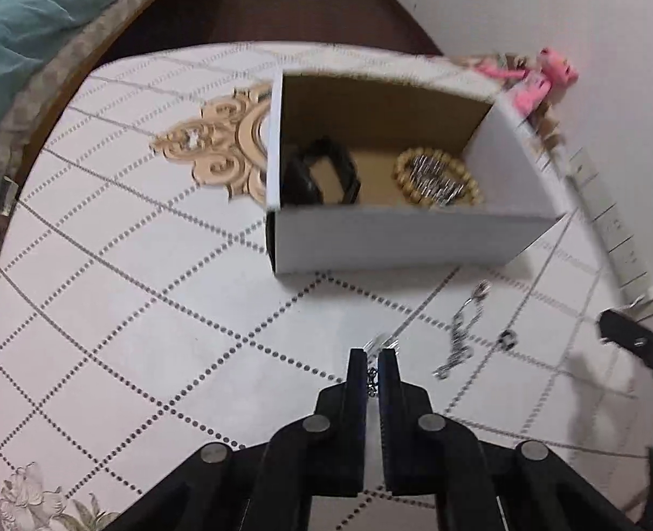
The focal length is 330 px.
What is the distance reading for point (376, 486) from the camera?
6.08 inches

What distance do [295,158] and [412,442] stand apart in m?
0.181

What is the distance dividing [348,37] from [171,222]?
1452 mm

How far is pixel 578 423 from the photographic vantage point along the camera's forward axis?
17.9cm

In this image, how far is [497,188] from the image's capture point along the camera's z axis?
235 millimetres

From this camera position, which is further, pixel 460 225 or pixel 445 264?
pixel 445 264

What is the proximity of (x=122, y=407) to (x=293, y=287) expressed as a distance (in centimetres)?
13.3

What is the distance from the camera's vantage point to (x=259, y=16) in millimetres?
1271

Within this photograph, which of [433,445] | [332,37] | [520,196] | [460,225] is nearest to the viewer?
[433,445]

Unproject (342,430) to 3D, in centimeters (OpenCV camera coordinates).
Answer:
(0.3, 4.0, 7.4)

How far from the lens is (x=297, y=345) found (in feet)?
0.617

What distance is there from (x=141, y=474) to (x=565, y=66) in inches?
40.07

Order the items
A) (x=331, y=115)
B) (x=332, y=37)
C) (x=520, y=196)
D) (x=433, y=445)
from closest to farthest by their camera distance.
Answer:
(x=433, y=445) → (x=520, y=196) → (x=331, y=115) → (x=332, y=37)

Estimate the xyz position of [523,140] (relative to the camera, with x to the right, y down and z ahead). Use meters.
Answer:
(0.143, -0.095, 0.201)

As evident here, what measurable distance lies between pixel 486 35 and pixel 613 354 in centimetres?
115.2

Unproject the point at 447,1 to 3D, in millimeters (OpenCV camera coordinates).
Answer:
(478, -1161, 1027)

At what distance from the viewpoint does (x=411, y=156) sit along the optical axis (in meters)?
0.260

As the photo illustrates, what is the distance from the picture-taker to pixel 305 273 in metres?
0.209

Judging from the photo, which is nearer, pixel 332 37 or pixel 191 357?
pixel 191 357

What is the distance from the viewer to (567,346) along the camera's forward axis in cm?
20.8

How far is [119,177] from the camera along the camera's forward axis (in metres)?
0.225

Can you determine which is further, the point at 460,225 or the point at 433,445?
the point at 460,225

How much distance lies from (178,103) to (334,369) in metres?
0.275
